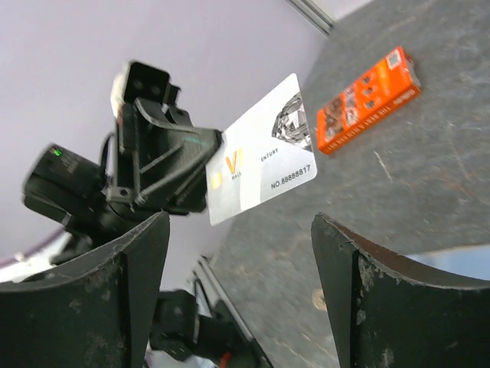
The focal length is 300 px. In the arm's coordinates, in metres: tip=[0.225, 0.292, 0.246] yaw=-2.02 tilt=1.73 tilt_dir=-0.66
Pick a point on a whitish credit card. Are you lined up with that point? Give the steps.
Whitish credit card: at (264, 159)
Going straight down, the gripper lands at: (482, 350)
Offset right in the picture ≈ 0.027 m (as if seen from straight overhead; perspective puts the point's pixel left of the landing spot)
Offset up in the picture ≈ 0.018 m
Picture right, in the arm's axes = (cos(yaw), sin(yaw)) = (cos(-2.02), sin(-2.02)) = (-0.434, -0.901)
Picture up, in the arm's axes = (-sin(yaw), cos(yaw)) = (0.901, -0.434)
Move = offset right · picture right + offset up · picture up = 0.027 · (-0.434, -0.901) + 0.018 · (0.901, -0.434) = (0.005, -0.032) m
Goal = tip + move = (0.225, 0.292) + (0.005, -0.032) = (0.230, 0.260) m
Distance to move = √(0.005² + (-0.032)²) = 0.032 m
Lined up (within 0.02 m)? 0.032 ≥ 0.02, so no
